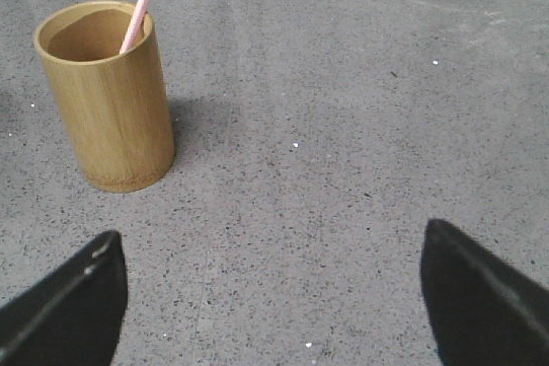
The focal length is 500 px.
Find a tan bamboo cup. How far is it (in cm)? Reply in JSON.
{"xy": [109, 94], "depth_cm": 33.3}
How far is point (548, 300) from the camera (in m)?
0.078
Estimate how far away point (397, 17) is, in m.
0.617
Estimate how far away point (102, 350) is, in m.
0.097
